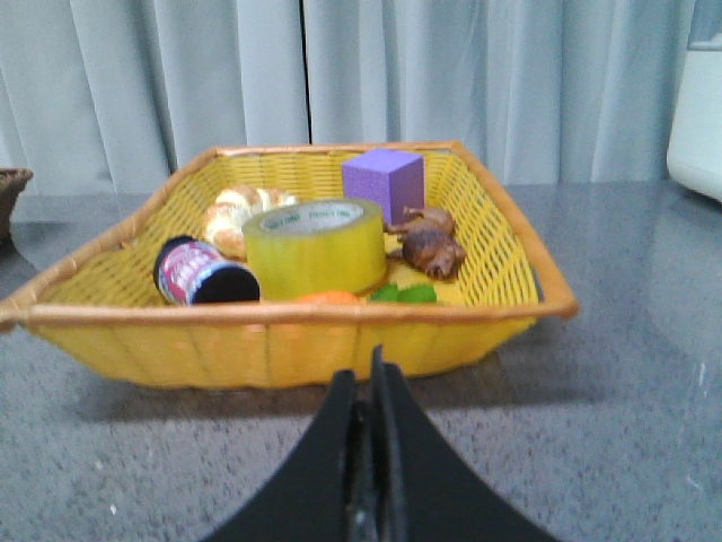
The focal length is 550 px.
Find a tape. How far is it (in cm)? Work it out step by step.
Position in the image: (314, 244)
Edges: (246, 255), (384, 242)
Size in pixels = sqrt((384 - 246)^2 + (255 - 242)^2) = 139 px
Actual size: about 10.5 cm
Depth = focal length * actual size / size in pixels = 550 * 10.5 / 139 = 41.5 cm
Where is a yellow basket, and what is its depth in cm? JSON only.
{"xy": [281, 344], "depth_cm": 27.9}
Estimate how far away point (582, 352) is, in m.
0.343
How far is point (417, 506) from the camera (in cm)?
6.7
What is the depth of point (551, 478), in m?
0.248
